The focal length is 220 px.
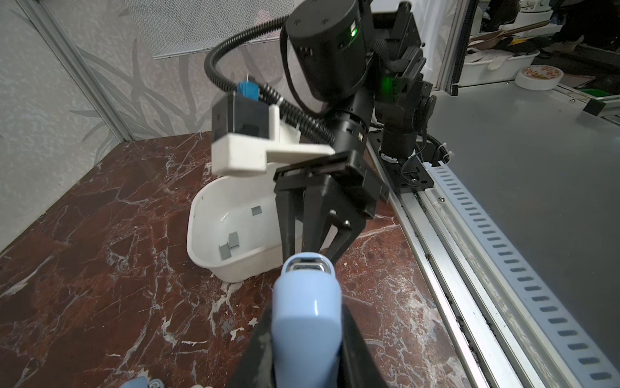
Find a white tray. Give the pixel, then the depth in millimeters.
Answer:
(235, 268), 263 millimeters

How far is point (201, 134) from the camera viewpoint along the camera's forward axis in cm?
64.6

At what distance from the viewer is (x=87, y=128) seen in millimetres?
612

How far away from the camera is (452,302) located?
0.26 m

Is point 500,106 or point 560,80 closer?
point 500,106

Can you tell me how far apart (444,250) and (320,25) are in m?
0.30

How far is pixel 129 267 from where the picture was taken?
0.34 metres

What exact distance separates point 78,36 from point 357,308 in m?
0.87

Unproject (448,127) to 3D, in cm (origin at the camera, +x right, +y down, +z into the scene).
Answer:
(33.0, -14.4, 51.5)

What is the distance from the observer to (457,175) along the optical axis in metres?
0.40

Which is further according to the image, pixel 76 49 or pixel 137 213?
pixel 76 49

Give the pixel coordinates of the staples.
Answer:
(224, 251)

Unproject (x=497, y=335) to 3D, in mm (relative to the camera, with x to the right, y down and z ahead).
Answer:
(205, 144, 236)

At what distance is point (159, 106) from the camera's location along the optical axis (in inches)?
26.63

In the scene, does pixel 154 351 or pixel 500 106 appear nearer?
pixel 154 351

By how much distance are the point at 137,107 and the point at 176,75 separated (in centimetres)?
17.3

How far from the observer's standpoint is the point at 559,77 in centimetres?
57.4

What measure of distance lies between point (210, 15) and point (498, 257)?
0.70m

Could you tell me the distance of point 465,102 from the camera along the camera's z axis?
593mm

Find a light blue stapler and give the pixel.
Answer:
[305, 312]
